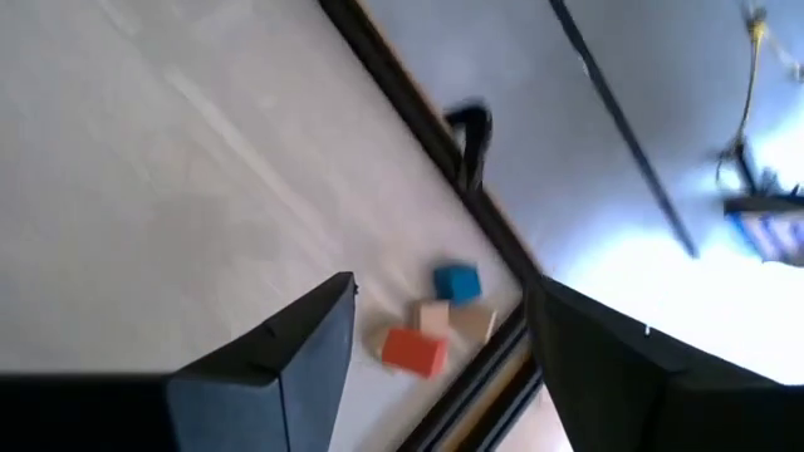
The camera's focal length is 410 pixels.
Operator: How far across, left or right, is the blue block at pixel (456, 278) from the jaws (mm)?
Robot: right 41 millimetres
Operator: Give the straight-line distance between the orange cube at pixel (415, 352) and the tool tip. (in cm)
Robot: 24.7 centimetres
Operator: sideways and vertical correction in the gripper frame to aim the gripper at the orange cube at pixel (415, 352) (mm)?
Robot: right 1 millimetre / down 162 millimetres
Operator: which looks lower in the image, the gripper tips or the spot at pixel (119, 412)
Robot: the spot at pixel (119, 412)
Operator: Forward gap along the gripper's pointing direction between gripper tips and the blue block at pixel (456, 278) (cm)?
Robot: 24.0 centimetres
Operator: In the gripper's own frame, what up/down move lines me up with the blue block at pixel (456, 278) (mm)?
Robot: down 121 millimetres
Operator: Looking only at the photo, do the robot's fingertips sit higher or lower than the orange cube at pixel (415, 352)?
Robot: higher
